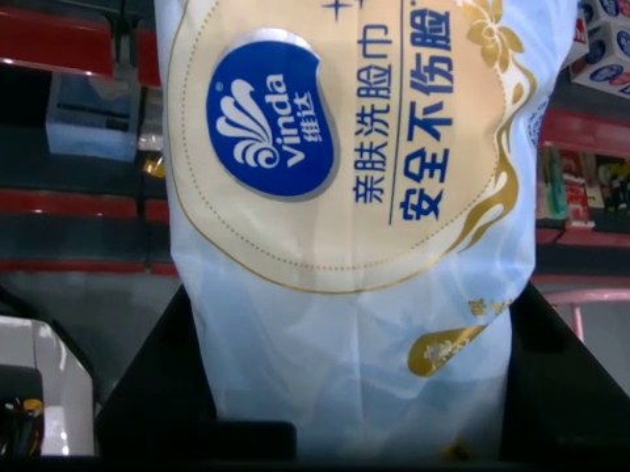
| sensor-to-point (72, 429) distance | 83.3 cm |
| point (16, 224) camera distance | 96.7 cm |
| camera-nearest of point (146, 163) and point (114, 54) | point (114, 54) |
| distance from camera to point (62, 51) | 28.8 cm |
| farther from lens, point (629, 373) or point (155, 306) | point (629, 373) |
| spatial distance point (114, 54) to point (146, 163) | 40.6 cm |
